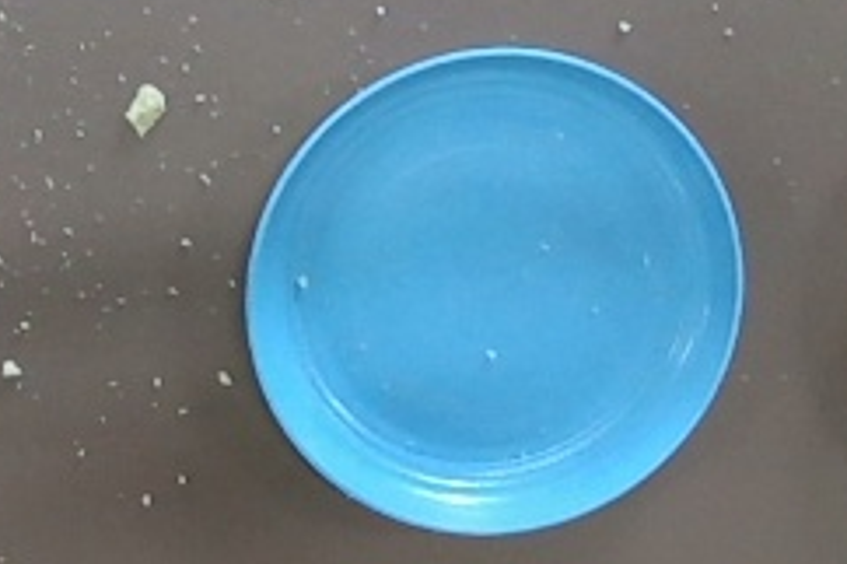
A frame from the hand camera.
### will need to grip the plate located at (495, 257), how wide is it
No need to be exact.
20 cm

